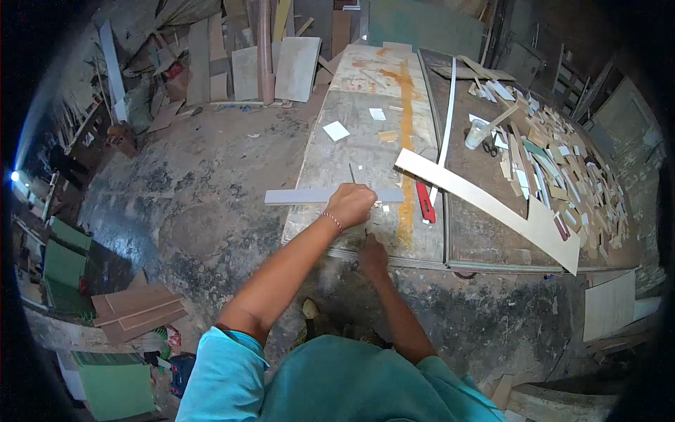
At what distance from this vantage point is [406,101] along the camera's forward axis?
2.501 ft

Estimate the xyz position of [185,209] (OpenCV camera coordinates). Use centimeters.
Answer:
(-132.7, -7.5, 147.1)

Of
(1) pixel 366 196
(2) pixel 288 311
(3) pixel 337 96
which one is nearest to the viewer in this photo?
(1) pixel 366 196

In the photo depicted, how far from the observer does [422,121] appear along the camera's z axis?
72.1 centimetres

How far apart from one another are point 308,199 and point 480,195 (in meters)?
0.50

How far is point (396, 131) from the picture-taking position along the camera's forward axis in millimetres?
697

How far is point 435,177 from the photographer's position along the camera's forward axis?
22.09 inches

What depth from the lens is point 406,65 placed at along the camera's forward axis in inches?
34.81

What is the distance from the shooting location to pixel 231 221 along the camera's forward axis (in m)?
1.43

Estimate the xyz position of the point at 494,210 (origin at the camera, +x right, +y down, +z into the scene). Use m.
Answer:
(0.446, -0.022, 0.520)

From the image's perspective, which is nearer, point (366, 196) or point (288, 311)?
point (366, 196)

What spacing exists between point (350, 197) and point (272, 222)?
1168 mm

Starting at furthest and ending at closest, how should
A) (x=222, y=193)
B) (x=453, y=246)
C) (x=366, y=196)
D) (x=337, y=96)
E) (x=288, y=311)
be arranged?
(x=222, y=193) > (x=288, y=311) > (x=337, y=96) > (x=453, y=246) > (x=366, y=196)

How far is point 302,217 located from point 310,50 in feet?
6.07

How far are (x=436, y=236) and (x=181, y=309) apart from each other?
165.7 cm

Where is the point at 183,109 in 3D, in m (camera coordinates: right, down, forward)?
(-2.032, -1.379, 1.932)

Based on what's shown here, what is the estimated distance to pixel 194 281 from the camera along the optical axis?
4.067 feet

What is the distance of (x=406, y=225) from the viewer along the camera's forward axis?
570 millimetres

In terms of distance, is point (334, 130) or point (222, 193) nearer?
point (334, 130)

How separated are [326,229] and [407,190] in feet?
1.22

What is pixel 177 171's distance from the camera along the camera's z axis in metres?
1.62

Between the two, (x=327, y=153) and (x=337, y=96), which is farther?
(x=337, y=96)

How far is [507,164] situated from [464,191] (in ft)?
0.84
